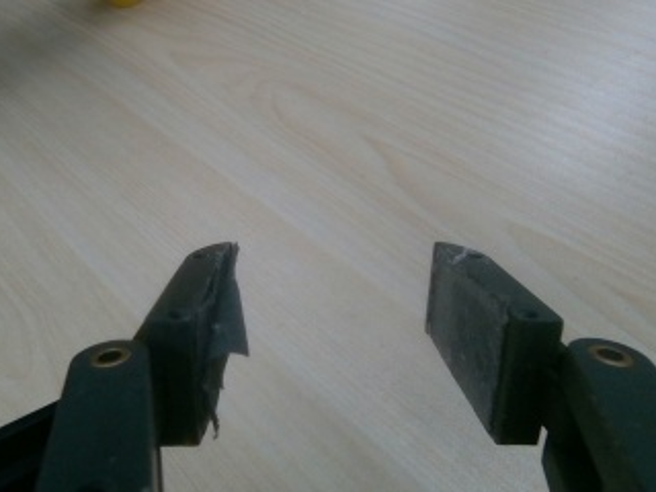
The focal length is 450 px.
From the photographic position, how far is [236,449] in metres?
0.16

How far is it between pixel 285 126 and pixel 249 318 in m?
0.12

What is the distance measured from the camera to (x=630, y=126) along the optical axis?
0.826ft

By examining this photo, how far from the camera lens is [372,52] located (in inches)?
11.55

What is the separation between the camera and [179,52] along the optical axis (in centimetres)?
30.0

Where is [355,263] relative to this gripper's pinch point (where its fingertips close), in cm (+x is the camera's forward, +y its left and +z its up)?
(9.4, -1.3, -0.2)

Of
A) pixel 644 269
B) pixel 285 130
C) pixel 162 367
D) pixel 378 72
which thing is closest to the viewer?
pixel 162 367

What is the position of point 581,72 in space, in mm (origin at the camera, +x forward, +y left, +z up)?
(277, -150, 103)

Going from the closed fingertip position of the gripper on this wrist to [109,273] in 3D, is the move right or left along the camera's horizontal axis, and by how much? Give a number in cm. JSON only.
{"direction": "left", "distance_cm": 10.4}

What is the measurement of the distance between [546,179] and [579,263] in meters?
0.05

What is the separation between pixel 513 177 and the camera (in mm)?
233

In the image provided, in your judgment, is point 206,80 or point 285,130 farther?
point 206,80

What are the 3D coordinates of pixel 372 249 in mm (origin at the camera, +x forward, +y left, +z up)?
(211, -20, -1)

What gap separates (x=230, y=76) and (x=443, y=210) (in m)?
0.16

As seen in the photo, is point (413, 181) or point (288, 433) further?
point (413, 181)

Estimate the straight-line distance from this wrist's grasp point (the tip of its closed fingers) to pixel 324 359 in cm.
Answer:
8.0

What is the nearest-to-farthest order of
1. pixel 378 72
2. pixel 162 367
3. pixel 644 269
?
pixel 162 367 < pixel 644 269 < pixel 378 72

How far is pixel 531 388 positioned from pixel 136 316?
0.17m

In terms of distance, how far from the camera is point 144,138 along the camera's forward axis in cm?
25.4

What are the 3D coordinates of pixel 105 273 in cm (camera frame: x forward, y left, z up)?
(20.5, 10.7, -1.3)

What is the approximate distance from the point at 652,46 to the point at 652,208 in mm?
133

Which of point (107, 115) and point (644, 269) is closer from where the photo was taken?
point (644, 269)

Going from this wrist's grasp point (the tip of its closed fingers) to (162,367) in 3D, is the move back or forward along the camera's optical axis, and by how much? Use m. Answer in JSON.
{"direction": "back", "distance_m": 0.046}

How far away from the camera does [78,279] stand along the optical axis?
8.01 inches

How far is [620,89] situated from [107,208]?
295 mm

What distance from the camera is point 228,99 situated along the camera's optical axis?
0.890ft

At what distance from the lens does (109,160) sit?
0.806ft
